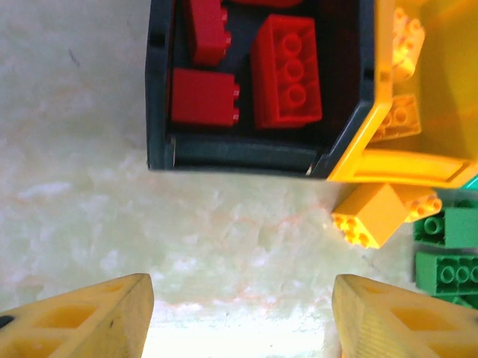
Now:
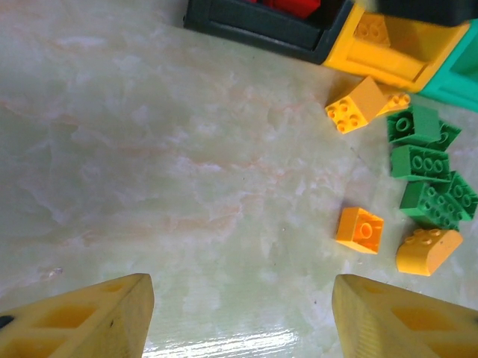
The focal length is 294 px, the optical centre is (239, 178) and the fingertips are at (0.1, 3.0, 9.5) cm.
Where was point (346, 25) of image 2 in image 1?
[352, 147]
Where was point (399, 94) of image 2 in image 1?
[426, 198]
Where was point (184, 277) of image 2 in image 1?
out of view
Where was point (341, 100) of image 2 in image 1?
[348, 216]
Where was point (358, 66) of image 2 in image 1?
[371, 178]
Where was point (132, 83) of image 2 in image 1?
[100, 227]
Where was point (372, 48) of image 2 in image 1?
[389, 159]
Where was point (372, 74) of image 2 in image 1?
[390, 180]
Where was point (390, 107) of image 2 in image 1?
[414, 218]
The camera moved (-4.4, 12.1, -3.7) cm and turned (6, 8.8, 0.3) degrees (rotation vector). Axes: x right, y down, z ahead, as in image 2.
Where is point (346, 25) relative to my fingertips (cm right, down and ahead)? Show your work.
In image 1: (352, 147)
Lens distortion: small
Corrected for the turn = (352, 147) rotated by (-6, -8.8, -0.3) degrees = (302, 178)
Parallax in y = 178 - 25 = 153 px
Pixels from centre = 178 - 178 = 0 px
Depth = (focal length × move down - pixels from centre × move ahead) / parallax = (294 × 12.1 - 0 × (-3.7)) / 153 = (3557.4 - 0) / 153 = 3557.4 / 153 = 23.3 cm
Right of the camera ≈ 8.6 cm
Down from the camera ≈ -12.3 cm
From the fingertips = (right, down, depth) - fingertips = (8.6, -12.3, 23.3) - (0.1, 3.0, 9.5) = (8.5, -15.3, 13.8) cm
Between the fingers? no
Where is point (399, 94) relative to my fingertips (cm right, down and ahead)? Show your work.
In image 1: (426, 198)
Lens distortion: small
Corrected for the turn = (426, 198) rotated by (-6, -8.8, -0.3) degrees = (370, 226)
Parallax in y = 226 - 94 = 132 px
Pixels from centre = 226 - 178 = 48 px
Depth = (focal length × move down - pixels from centre × move ahead) / parallax = (294 × 12.1 - 48 × (-3.7)) / 132 = (3557.4 - (-177.6)) / 132 = 3735 / 132 = 28.3 cm
Right of the camera ≈ 15.6 cm
Down from the camera ≈ -8.2 cm
From the fingertips = (right, down, depth) - fingertips = (15.6, -8.2, 28.3) - (0.1, 3.0, 9.5) = (15.5, -11.2, 18.8) cm
Between the fingers? no
